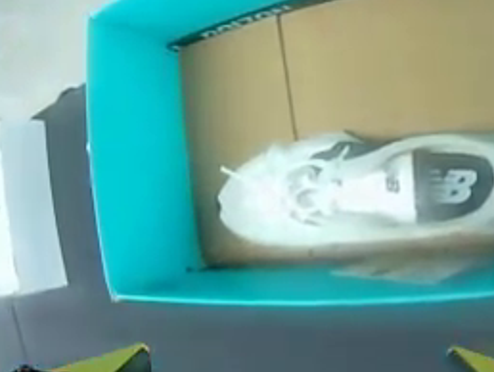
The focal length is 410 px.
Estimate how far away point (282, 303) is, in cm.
27.4
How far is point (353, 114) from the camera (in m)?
0.399
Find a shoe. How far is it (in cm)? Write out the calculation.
Position in the image: (339, 188)
Edges: (372, 144), (379, 242)
Apparent size = √((379 − 372)² + (242 − 144)²) = 98 px
Actual size ≈ 7.7 cm
Distance from the camera = focal length × actual size / apparent size = 410 × 7.7 / 98 = 32.2 cm
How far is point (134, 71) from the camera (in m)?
0.395
